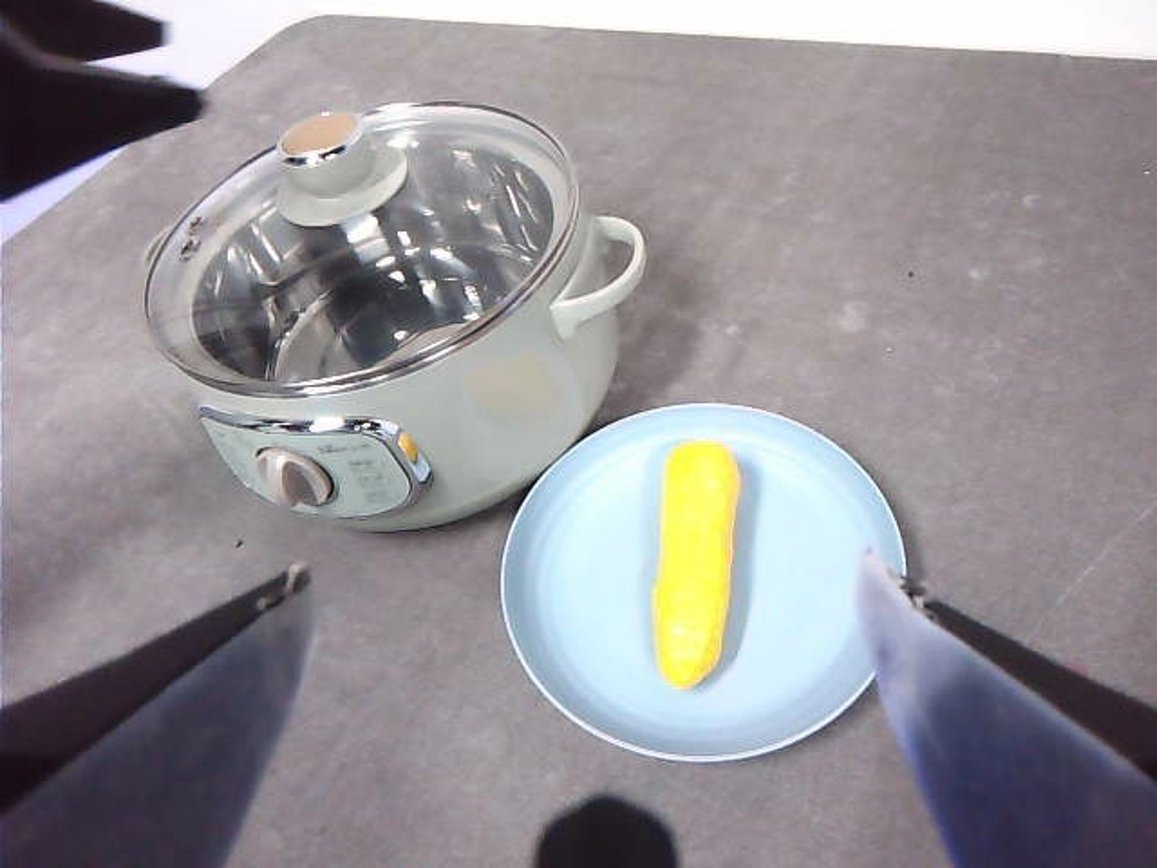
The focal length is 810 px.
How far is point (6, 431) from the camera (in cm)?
60.0
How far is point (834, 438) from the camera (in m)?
0.465
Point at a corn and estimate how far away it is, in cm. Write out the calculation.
Pixel: (700, 474)
Opposite edges: (682, 688), (706, 441)
Size in pixels = sqrt((706 - 682)**2 + (688 - 441)**2) = 248 px
Real size ~ 12.5 cm
Depth = focal length * real size / size in pixels = 810 * 12.5 / 248 = 40.8 cm
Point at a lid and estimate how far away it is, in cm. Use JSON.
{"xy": [380, 235], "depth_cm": 52.0}
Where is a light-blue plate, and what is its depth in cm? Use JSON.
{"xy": [581, 556], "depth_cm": 44.0}
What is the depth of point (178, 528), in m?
0.512
